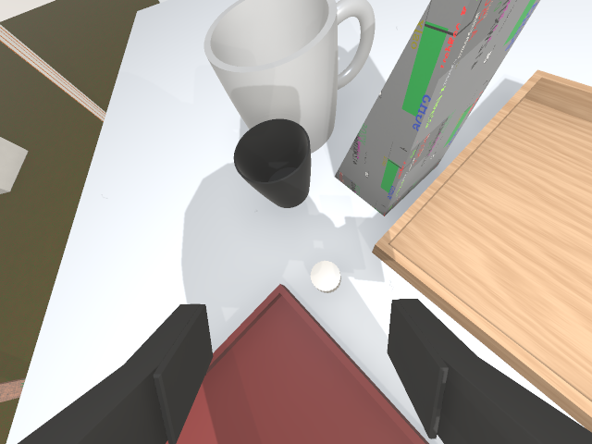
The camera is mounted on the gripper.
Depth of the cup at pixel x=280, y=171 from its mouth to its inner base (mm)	42
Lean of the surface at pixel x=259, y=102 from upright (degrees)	1
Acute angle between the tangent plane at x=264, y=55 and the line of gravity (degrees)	3
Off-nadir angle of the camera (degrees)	25
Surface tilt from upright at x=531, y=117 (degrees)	90
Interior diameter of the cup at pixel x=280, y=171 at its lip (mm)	45
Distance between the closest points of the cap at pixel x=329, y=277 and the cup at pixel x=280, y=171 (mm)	46
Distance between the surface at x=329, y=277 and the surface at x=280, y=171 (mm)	92
